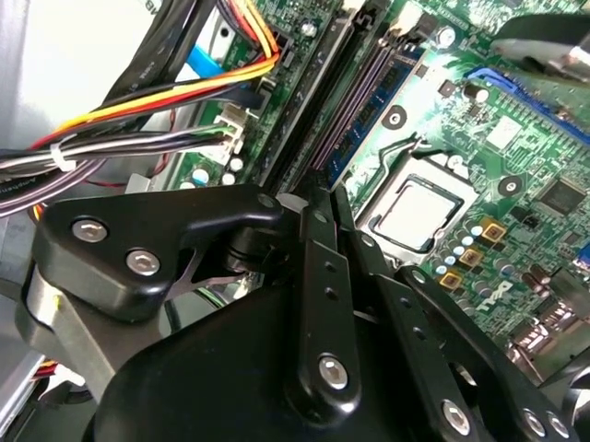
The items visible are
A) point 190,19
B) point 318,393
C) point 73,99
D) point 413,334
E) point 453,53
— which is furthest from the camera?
point 73,99

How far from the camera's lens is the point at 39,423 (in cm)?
19.4

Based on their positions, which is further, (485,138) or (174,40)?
(485,138)

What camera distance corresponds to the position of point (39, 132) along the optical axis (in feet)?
0.619

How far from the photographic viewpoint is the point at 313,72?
142 millimetres

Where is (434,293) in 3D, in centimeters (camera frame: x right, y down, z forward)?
(4.6, 2.4, 11.8)

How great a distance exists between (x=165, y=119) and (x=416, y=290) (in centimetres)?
14.0

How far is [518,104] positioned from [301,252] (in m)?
0.139

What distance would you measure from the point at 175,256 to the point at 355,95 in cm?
11.6

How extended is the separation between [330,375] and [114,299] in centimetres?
4.2

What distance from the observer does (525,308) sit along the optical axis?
0.233 metres

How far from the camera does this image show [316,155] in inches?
6.87

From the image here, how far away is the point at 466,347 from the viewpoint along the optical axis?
0.102m

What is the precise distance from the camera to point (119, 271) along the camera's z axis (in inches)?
2.72

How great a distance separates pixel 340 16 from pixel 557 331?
23.0 centimetres

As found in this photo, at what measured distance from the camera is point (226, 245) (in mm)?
112

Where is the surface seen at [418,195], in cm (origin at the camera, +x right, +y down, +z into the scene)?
(6.3, -1.1, 18.6)

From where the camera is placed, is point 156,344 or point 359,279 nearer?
point 156,344

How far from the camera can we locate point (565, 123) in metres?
0.159

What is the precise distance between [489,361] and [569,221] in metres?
0.152

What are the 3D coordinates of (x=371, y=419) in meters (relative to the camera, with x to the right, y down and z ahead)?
(0.015, 0.038, 0.068)

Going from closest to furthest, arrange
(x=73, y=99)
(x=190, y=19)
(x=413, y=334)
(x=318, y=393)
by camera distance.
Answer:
(x=318, y=393) < (x=413, y=334) < (x=190, y=19) < (x=73, y=99)
